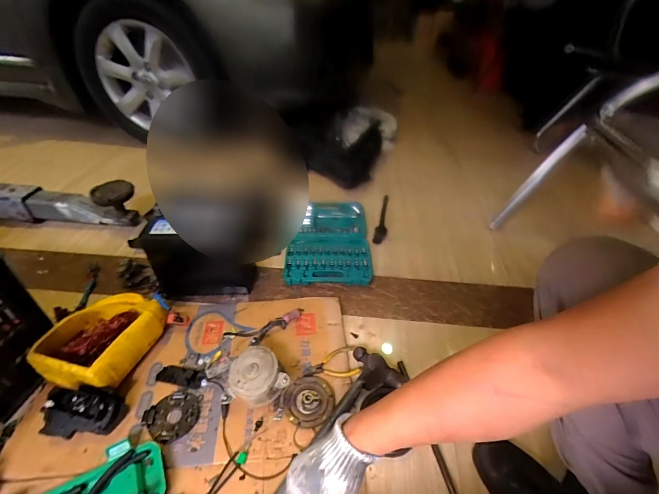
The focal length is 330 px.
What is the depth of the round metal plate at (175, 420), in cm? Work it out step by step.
Opposite edges: (149, 433), (202, 398)
True size ≈ 12.2 cm
Size in pixels = √((202 - 149)² + (433 - 398)²) = 64 px
Depth = focal length · true size / size in pixels = 330 · 12.2 / 64 = 62.9 cm
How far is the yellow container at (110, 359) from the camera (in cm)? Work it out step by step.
Opposite edges: (55, 384), (143, 297)
True size ≈ 27.1 cm
Size in pixels = √((143 - 55)² + (384 - 297)²) = 124 px
Depth = focal length · true size / size in pixels = 330 · 27.1 / 124 = 72.1 cm
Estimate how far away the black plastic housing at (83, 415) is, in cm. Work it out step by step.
Opposite edges: (43, 413), (127, 407)
True size ≈ 15.5 cm
Size in pixels = √((127 - 43)² + (413 - 407)²) = 84 px
Depth = focal length · true size / size in pixels = 330 · 15.5 / 84 = 60.9 cm
